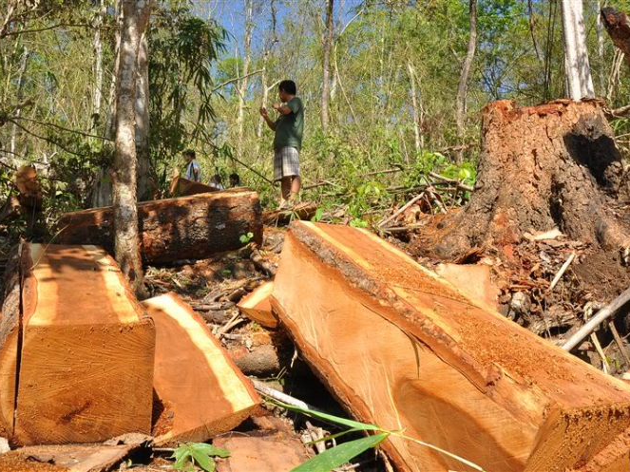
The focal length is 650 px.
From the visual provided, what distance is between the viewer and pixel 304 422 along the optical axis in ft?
10.1

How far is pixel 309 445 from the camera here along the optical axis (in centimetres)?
285

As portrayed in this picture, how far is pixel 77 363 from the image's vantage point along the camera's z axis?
242 cm

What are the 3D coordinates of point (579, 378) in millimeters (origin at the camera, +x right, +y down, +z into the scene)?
(884, 477, 2200)

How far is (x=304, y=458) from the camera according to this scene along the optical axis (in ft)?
8.74

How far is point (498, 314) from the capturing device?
278cm

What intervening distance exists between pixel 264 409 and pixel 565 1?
4597 millimetres

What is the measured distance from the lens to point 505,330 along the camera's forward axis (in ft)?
8.26

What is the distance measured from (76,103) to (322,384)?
502 inches

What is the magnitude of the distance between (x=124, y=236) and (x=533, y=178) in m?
2.76

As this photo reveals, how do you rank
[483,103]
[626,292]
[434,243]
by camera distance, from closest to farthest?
[626,292], [434,243], [483,103]

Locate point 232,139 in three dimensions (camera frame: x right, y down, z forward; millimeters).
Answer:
(-2008, -2354, 15841)

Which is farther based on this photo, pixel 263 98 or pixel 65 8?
pixel 263 98

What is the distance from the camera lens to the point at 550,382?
2.08 metres

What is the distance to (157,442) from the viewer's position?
2615 millimetres

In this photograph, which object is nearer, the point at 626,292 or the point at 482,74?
the point at 626,292

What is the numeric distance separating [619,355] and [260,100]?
786 inches

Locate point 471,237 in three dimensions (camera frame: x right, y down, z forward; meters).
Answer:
(1.05, 0.01, 4.39)

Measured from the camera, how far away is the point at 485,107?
15.2ft

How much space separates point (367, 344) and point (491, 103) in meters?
2.62

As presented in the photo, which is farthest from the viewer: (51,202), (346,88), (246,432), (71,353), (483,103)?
(483,103)

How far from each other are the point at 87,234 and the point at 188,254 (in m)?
0.77

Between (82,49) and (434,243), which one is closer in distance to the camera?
(434,243)
